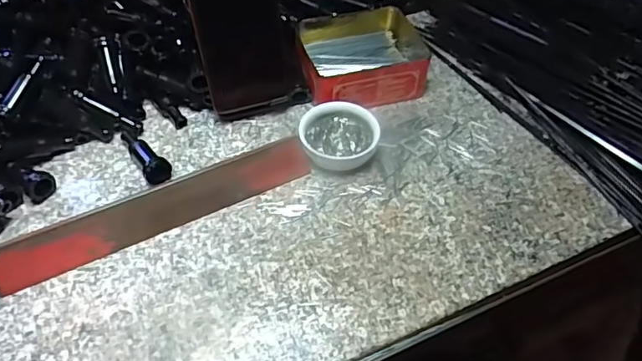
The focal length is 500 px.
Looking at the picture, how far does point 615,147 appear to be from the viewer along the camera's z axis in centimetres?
45.4

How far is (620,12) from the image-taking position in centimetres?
49.6

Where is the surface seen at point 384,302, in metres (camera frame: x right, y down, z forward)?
(0.047, 0.091, 0.376)

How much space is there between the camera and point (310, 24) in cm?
53.5

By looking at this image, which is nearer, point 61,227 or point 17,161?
point 61,227

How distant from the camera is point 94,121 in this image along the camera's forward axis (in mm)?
467

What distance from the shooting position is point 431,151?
478 millimetres

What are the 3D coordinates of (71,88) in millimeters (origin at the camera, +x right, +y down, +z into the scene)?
(-231, -85, 459)

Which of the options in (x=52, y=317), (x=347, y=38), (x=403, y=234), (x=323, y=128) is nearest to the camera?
(x=52, y=317)

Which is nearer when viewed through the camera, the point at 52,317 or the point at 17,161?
the point at 52,317

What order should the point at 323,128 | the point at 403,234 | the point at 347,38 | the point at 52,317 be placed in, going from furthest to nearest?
the point at 347,38 > the point at 323,128 > the point at 403,234 > the point at 52,317

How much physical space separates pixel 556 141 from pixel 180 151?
35.6 centimetres

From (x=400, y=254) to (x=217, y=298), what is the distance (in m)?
0.147

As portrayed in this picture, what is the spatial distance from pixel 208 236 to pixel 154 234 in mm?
44

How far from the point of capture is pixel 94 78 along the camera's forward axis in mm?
459

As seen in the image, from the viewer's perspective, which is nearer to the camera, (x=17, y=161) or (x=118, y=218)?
(x=118, y=218)

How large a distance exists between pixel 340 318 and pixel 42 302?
0.220 m

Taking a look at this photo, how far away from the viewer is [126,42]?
1.518ft

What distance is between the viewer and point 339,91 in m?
0.484

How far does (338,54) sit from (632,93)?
28.4 centimetres

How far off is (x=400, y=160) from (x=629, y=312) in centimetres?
51.1

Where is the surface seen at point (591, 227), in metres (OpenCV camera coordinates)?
(0.227, 0.040, 0.426)

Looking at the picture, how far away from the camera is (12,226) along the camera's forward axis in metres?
0.411
